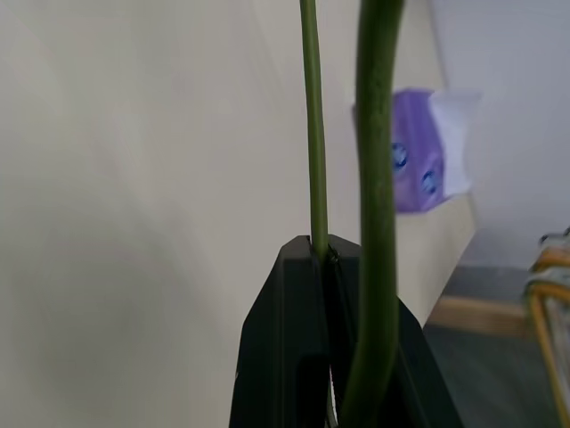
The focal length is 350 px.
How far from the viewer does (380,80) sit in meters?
0.062

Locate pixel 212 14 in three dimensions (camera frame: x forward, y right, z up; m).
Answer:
(0.238, -0.048, 0.136)

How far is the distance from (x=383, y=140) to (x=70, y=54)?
0.579ft

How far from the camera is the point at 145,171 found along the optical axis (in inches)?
7.70

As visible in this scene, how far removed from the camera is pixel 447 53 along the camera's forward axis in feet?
1.811

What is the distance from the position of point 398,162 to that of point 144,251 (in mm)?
245

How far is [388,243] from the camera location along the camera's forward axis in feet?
0.206

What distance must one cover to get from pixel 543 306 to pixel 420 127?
210 mm

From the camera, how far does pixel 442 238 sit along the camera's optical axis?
0.520 meters

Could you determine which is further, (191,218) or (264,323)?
(191,218)

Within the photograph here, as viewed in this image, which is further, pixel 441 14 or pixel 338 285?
pixel 441 14

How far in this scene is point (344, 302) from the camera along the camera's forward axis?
68mm

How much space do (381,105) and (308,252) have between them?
0.116 feet

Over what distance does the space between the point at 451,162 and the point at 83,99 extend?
0.331 m

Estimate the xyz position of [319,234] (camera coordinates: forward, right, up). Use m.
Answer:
(0.087, 0.009, -0.005)

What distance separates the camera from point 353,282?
2.77 inches

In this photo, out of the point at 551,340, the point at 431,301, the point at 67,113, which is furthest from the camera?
the point at 431,301

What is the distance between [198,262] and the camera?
21.6 centimetres

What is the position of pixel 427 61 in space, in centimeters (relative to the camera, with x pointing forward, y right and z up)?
(52.5, 21.8, 23.0)

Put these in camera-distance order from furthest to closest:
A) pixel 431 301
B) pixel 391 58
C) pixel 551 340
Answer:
pixel 431 301 > pixel 551 340 > pixel 391 58

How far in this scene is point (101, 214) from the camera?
17.7 centimetres

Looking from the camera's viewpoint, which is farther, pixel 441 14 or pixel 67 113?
pixel 441 14

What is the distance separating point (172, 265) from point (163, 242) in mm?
14
